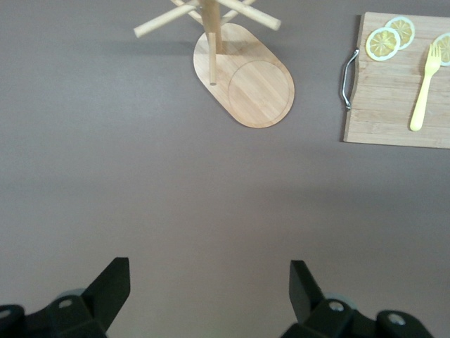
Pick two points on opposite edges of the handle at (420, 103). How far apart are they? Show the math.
Real size ≈ 10.2 cm
Edge pixels: (414, 130), (428, 76)
Size in pixels = √((428 − 414)² + (130 − 76)²) = 56 px
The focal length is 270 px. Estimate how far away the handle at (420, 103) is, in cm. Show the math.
Depth = focal length × real size / size in pixels = 270 × 10.2 / 56 = 49.2 cm
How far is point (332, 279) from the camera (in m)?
0.61
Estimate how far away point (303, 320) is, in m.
0.12
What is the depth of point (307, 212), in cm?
58.6
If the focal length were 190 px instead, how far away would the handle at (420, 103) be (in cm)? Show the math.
Depth = focal length × real size / size in pixels = 190 × 10.2 / 56 = 34.6 cm
